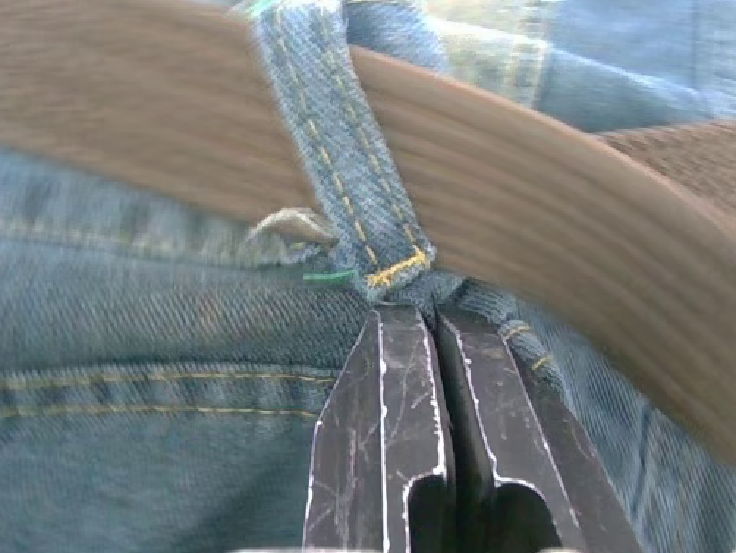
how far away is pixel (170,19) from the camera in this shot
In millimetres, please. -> 104 mm
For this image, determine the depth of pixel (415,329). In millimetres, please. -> 83 mm
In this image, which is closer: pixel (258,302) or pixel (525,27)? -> pixel (258,302)
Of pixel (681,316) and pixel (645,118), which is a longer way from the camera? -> pixel (645,118)
